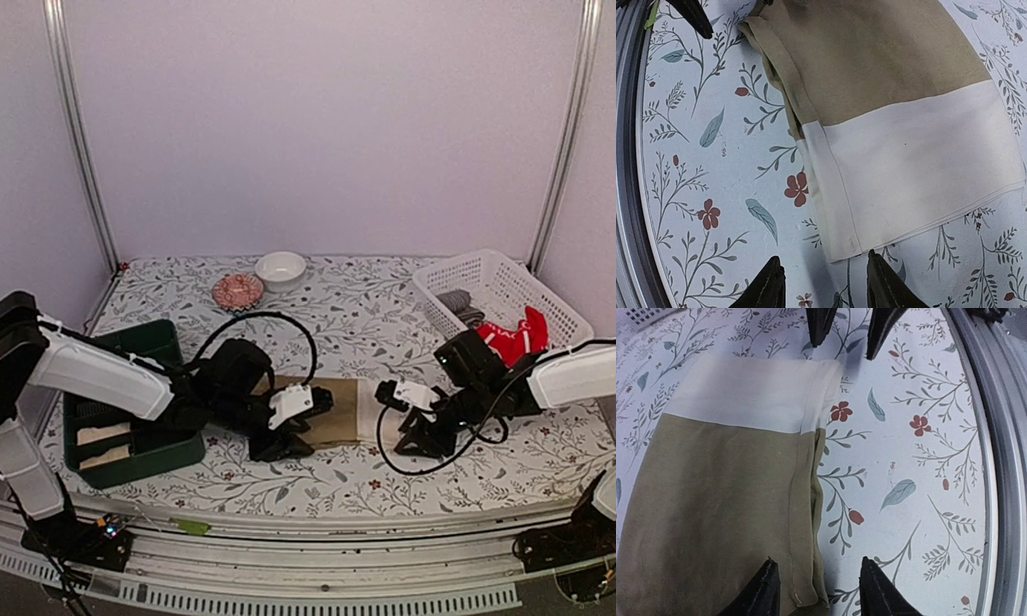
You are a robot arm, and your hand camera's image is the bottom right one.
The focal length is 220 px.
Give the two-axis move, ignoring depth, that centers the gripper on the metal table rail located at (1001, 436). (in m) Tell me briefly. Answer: Shift it 0.171 metres to the right and 0.039 metres up.
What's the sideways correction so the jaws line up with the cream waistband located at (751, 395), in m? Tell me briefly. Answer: It comes to 0.058 metres to the left.
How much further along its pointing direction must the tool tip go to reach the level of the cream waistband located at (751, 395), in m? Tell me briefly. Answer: I'd say 0.114 metres.
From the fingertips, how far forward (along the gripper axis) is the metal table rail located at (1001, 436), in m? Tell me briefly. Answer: Around 0.089 metres to go.
